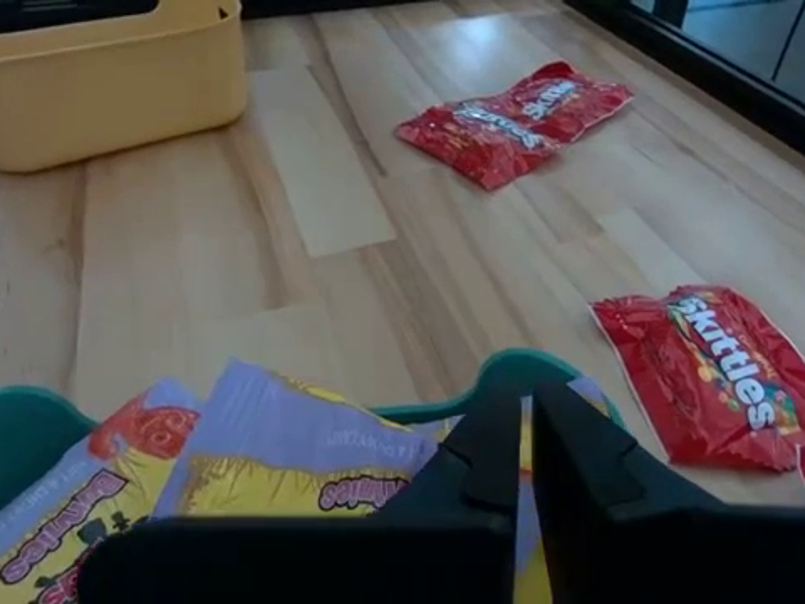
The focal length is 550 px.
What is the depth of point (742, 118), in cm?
35.1
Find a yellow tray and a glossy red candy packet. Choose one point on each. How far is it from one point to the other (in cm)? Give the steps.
Yellow tray: pixel (56, 94), depth ≈ 25.5 cm
Glossy red candy packet: pixel (738, 405), depth ≈ 18.6 cm
Offset in the image plane ≈ 31.5 cm
Depth offset = 25.5 - 18.6 = 6.9 cm
Total distance = √(offset in the image plane² + depth offset²) = √(31.5² + 6.9²) = 32.2 cm
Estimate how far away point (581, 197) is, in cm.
28.3
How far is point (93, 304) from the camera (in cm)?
21.9
